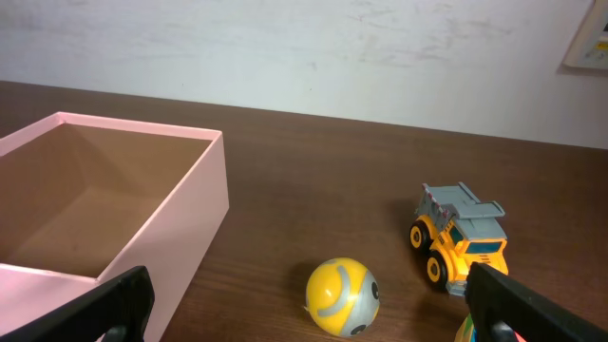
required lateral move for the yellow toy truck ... right
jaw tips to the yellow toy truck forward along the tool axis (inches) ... 6
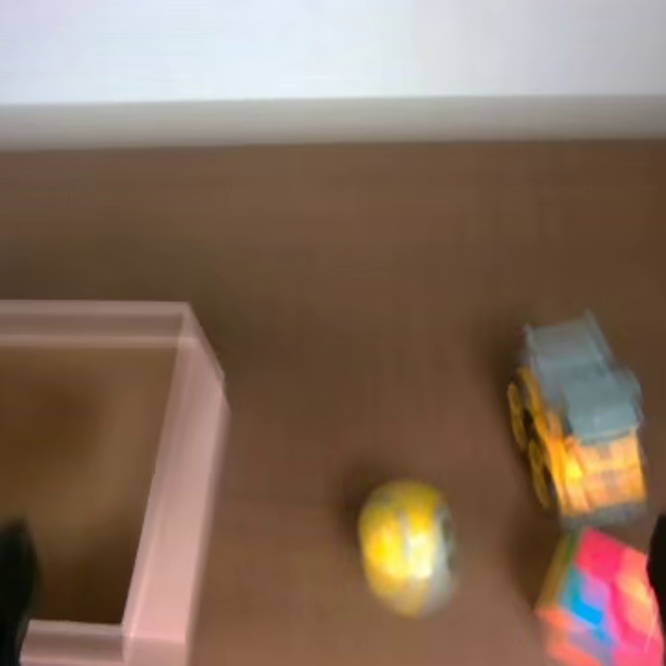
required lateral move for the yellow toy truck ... right
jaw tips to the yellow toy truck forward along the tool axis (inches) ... 10
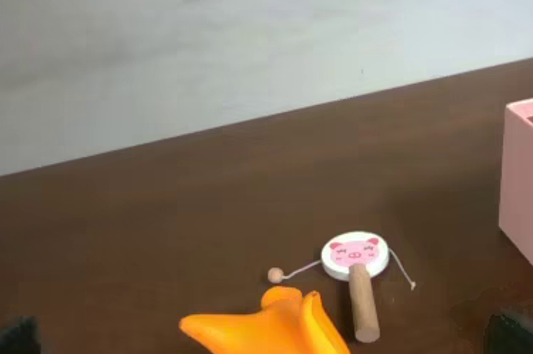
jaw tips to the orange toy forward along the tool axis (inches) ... 4
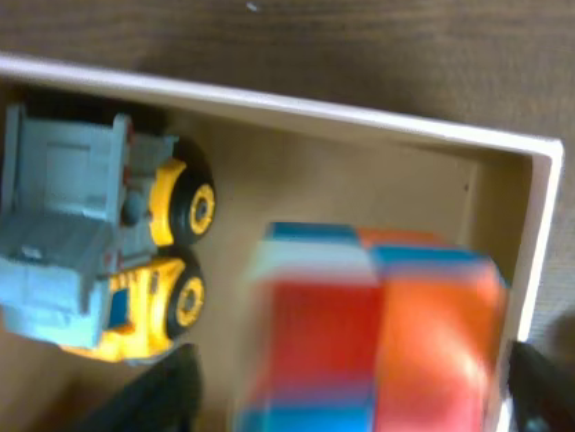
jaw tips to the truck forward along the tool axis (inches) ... 2
